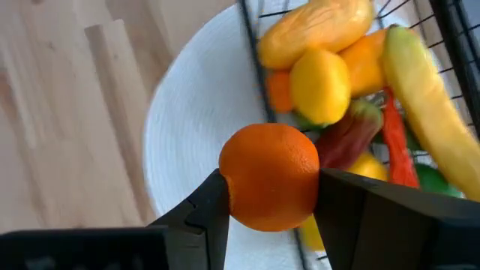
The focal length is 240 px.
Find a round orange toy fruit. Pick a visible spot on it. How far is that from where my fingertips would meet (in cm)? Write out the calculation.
Where the fingertips would meet: pixel (268, 177), depth ~ 10.9 cm
Round orange toy fruit: pixel (271, 176), depth ~ 9.4 cm
Forward = object depth - fingertip depth = 9.4 - 10.9 = -1.5 cm
Right of the fingertips ~ 0.0 cm
Down from the fingertips ~ -0.3 cm
Distance = sqrt(forward**2 + right**2 + down**2) = sqrt((-1.5)**2 + 0.0**2 + (-0.3)**2) = 1.5 cm
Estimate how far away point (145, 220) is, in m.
0.261
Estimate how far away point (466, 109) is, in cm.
29.7
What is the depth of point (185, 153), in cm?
26.8
